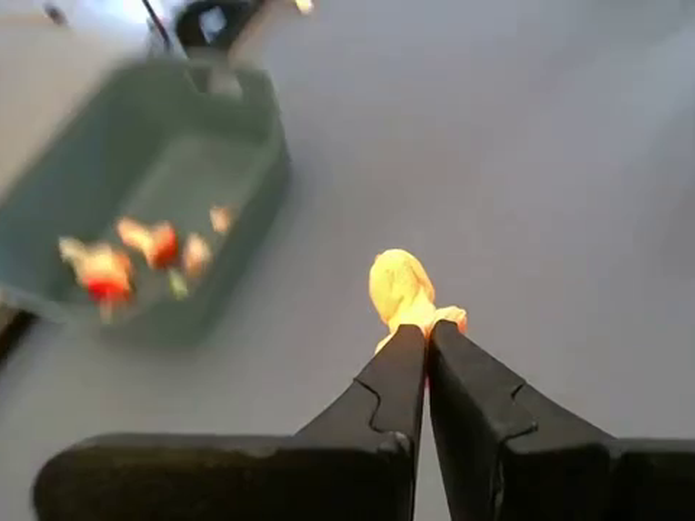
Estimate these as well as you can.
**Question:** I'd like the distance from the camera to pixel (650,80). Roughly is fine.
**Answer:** ~36cm.

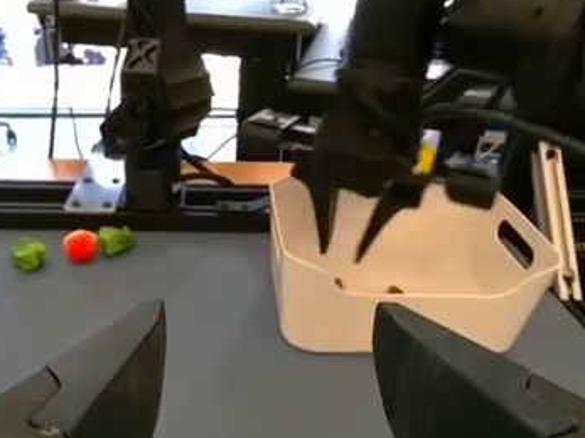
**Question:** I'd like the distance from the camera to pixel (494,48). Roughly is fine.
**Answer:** ~33cm.

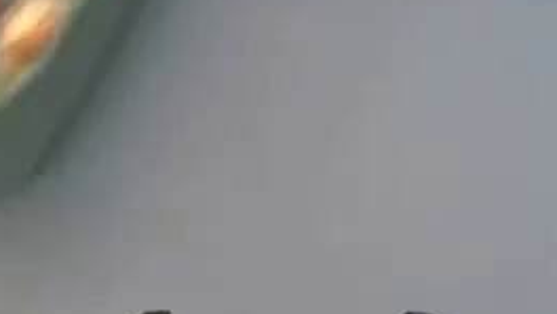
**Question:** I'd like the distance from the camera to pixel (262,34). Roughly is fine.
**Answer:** ~26cm.

